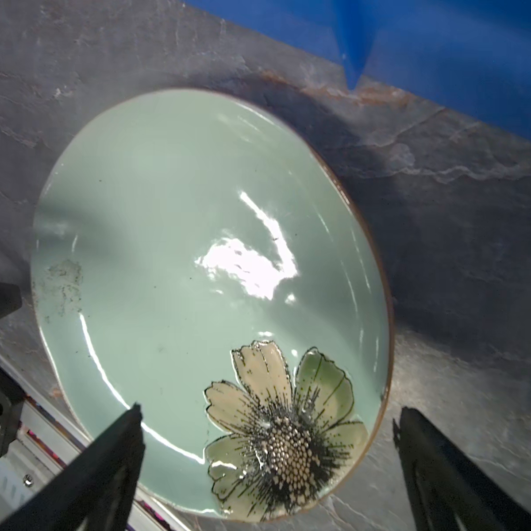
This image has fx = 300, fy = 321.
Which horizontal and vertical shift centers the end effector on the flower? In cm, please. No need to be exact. 1 cm to the right / 5 cm down
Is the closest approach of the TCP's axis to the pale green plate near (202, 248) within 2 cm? no
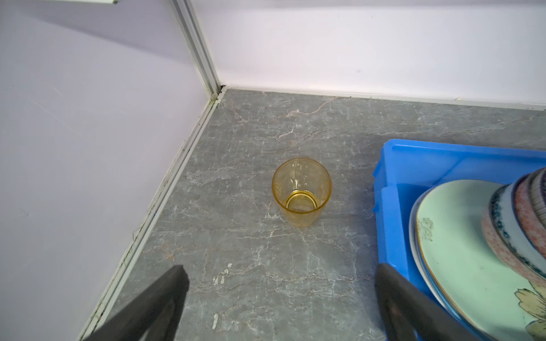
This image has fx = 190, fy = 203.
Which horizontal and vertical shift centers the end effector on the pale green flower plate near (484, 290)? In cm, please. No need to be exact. 25 cm to the right / 14 cm down
